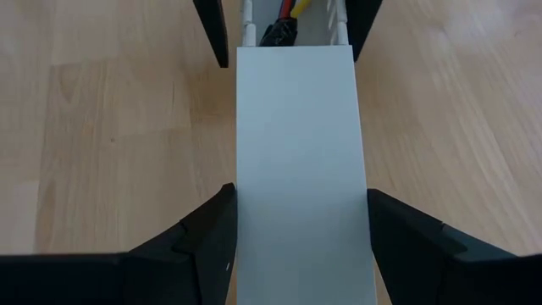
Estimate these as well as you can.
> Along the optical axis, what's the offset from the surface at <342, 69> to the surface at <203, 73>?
2.2 inches
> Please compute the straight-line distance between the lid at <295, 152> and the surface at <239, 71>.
1.7 inches
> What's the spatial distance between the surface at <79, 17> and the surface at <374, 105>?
8.2 inches
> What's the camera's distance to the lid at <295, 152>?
4.4 inches
